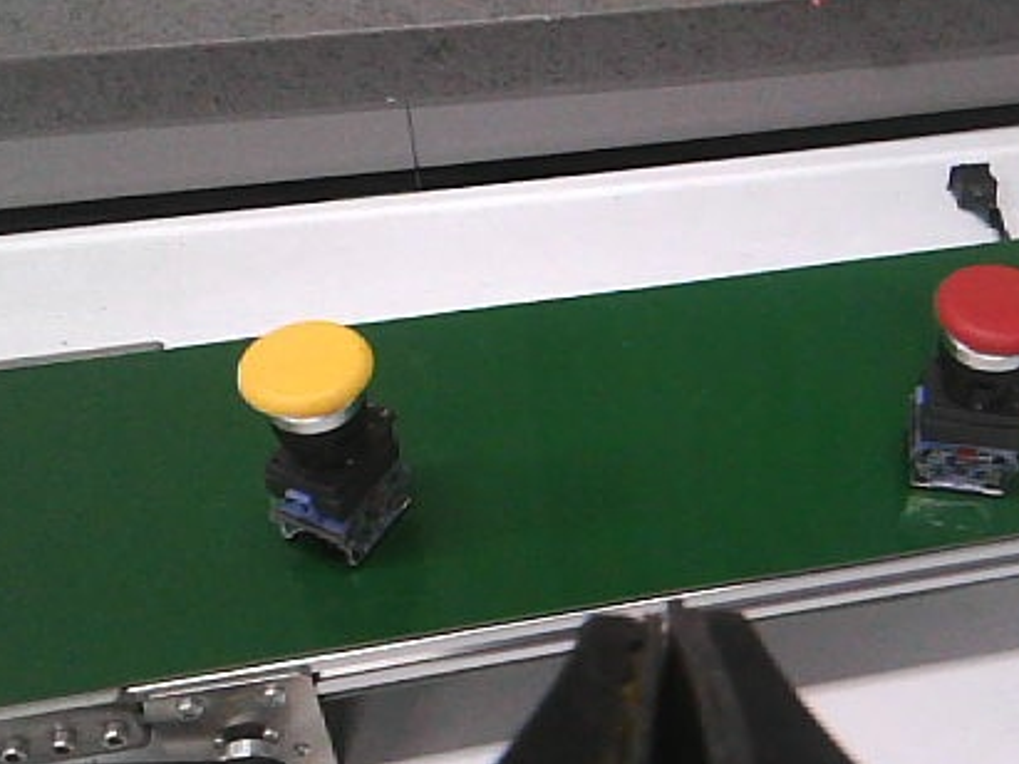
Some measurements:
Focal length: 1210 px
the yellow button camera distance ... 34.7 cm.
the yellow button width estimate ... 3.7 cm.
